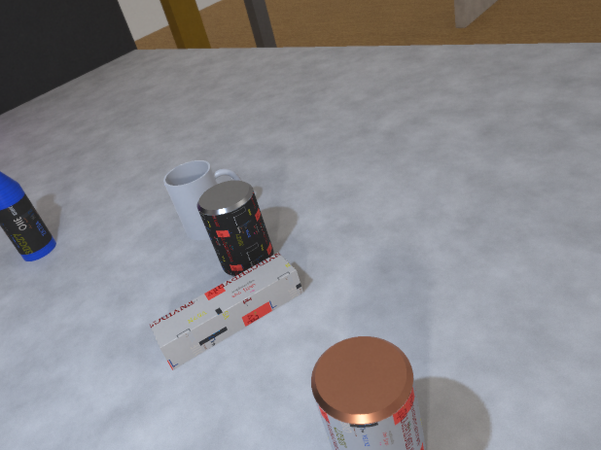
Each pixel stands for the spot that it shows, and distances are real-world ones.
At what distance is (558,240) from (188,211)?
47.9 cm

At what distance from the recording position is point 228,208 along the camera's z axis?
59.0 centimetres

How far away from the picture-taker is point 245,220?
60.5 cm

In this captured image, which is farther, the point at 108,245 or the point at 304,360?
the point at 108,245

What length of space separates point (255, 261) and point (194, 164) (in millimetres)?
203

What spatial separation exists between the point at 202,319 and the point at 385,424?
0.883 feet

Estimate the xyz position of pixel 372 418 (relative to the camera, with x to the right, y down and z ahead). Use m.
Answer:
(0.047, 0.128, 0.337)

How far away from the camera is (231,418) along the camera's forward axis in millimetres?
487

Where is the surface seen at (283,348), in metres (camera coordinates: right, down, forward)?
(-0.019, 0.134, 0.542)

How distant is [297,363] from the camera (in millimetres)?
523

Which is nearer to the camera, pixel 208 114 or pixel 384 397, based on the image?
pixel 384 397

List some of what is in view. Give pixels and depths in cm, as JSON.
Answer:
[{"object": "box", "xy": [226, 309], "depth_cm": 55.5}, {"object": "can", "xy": [371, 414], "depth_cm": 33.7}, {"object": "bottle", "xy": [14, 212], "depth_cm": 75.9}]

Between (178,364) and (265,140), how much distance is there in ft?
1.76

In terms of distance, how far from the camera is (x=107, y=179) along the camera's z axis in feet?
3.29

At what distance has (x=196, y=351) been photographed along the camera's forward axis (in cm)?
55.8

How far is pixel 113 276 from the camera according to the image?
0.72 metres

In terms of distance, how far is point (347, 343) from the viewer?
388mm
